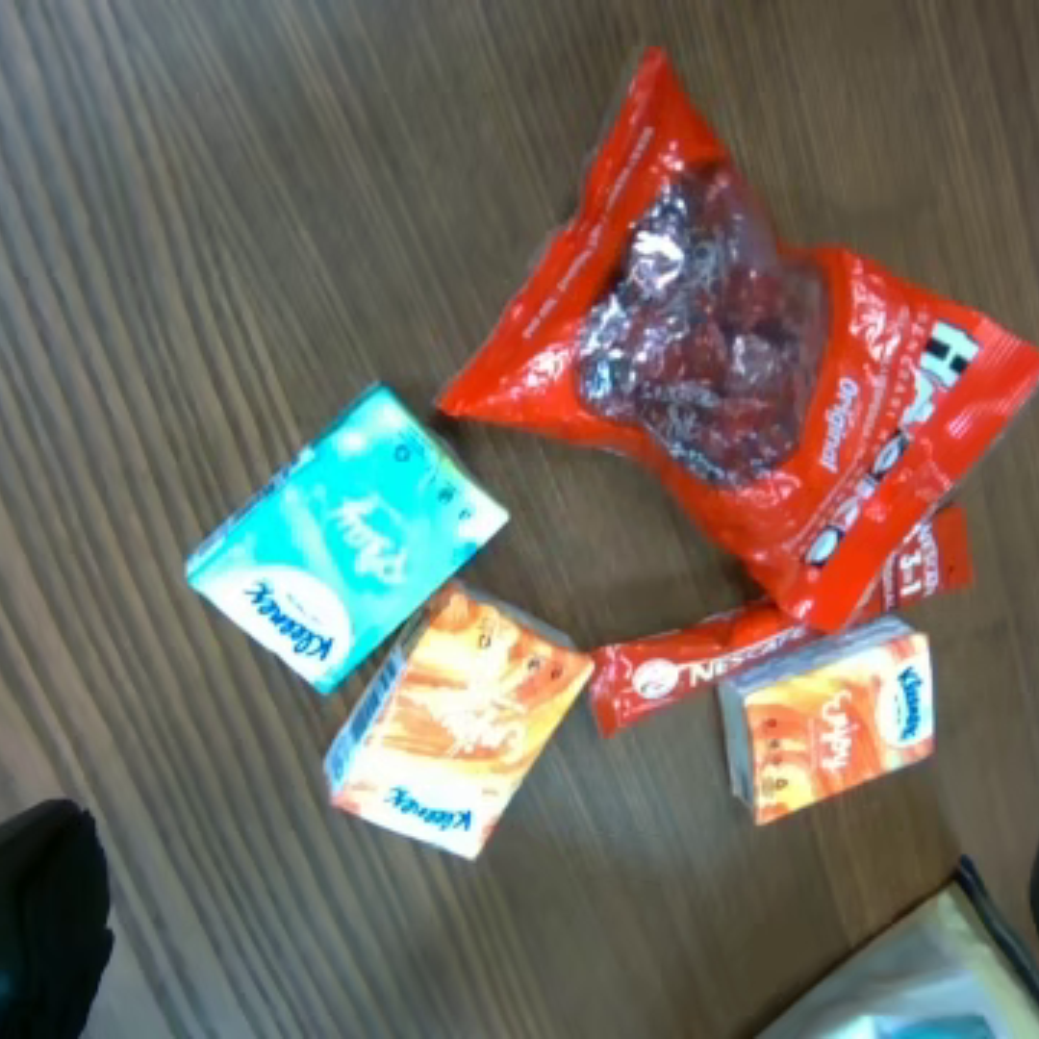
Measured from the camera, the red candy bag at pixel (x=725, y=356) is 26.7 cm away.
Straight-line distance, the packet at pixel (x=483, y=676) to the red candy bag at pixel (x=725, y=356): 11.6 cm.
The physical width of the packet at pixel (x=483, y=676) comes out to 5.4 cm.
